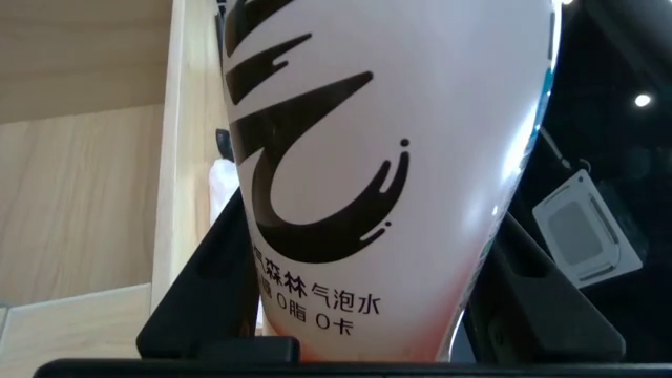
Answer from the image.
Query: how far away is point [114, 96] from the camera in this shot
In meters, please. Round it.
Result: Point [114, 96] has a depth from the camera of 1.07 m.
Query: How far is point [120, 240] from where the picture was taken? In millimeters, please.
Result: Measured from the camera, point [120, 240] is 905 mm away.
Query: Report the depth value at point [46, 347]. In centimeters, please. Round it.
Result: The camera is separated from point [46, 347] by 30 cm.
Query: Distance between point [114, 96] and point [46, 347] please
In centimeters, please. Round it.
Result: Point [114, 96] and point [46, 347] are 98 cm apart.
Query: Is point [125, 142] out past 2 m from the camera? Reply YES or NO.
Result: NO
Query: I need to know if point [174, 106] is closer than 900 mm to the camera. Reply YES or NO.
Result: YES
